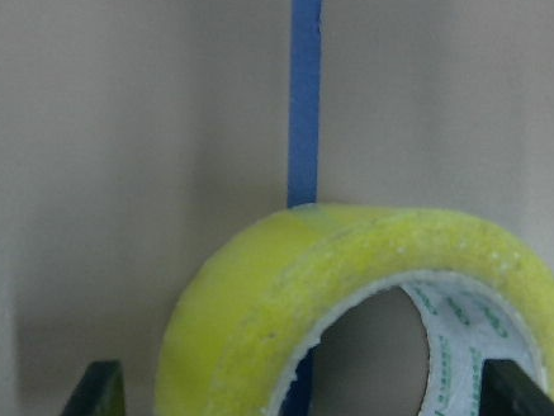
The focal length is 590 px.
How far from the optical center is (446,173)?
0.202 meters

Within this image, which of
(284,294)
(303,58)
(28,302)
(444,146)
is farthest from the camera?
(444,146)

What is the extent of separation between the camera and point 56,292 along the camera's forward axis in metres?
0.158

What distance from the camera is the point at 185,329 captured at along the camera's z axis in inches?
5.93

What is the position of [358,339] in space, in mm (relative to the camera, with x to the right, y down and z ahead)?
(26, 43, 193)

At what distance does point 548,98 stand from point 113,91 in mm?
151

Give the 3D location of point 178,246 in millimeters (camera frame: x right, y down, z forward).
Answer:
(-28, 11, 170)

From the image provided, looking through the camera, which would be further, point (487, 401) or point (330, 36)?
point (330, 36)

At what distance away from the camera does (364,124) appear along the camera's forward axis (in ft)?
0.623

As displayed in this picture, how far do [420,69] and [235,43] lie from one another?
0.063 m

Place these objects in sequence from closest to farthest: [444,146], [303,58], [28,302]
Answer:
[28,302] < [303,58] < [444,146]

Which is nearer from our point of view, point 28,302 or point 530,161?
point 28,302

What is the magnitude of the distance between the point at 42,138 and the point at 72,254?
32 mm

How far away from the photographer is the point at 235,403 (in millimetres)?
124

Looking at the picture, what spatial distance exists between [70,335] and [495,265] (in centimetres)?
11.3

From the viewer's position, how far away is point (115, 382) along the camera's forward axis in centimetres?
13.5

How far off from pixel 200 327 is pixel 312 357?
5.7 cm

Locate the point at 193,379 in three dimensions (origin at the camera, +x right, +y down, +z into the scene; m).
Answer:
(-0.019, 0.039, 0.132)

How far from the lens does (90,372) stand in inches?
5.28

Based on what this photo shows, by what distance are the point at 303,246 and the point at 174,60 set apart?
0.226 feet

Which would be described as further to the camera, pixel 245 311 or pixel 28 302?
pixel 28 302

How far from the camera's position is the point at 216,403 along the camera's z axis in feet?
0.402

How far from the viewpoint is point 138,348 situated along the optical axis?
16.7cm
